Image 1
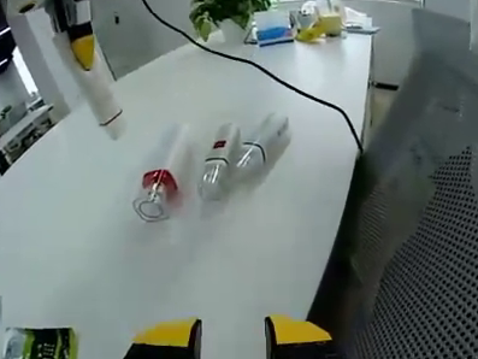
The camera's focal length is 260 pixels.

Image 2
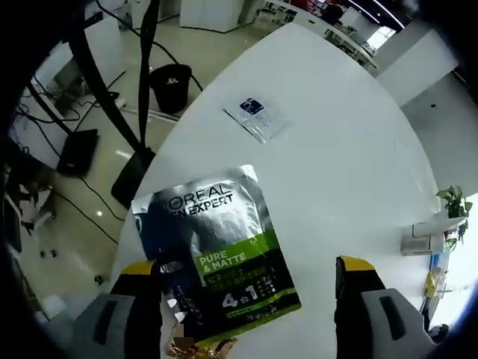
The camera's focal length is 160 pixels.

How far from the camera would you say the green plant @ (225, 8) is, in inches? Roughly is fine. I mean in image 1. 36 in
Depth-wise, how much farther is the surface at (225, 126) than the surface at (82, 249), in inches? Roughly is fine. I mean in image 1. 3 in
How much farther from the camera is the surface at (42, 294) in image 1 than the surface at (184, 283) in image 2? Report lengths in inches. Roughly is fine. 5 in
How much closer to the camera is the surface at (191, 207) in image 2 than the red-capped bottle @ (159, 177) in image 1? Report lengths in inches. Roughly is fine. 6 in
